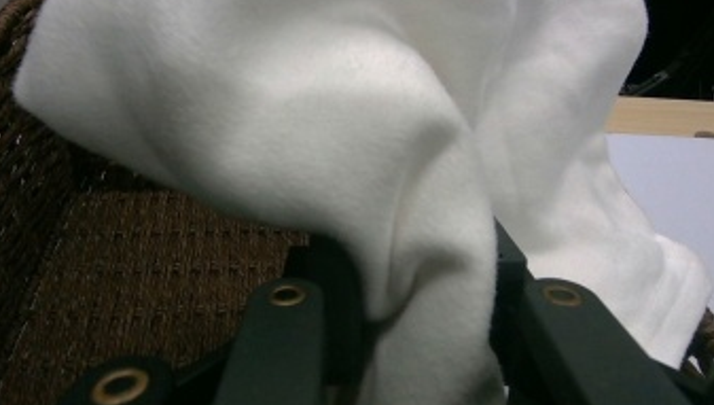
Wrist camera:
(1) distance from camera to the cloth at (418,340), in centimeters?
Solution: 7.6 cm
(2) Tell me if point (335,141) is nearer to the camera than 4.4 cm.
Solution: No
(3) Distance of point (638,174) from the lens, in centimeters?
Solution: 38.6 cm
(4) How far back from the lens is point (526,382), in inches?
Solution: 2.8 in
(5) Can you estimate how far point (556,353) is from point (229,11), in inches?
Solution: 2.7 in
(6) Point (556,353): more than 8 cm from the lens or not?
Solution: No
